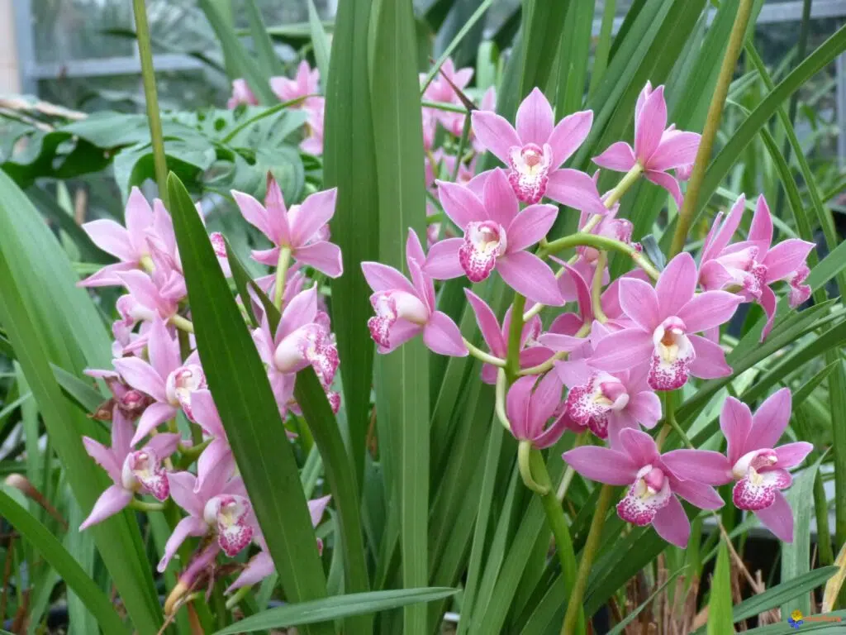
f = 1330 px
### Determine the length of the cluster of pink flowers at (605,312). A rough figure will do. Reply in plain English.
9 in or so.

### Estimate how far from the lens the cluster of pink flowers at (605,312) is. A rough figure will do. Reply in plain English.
The depth is 23 in.

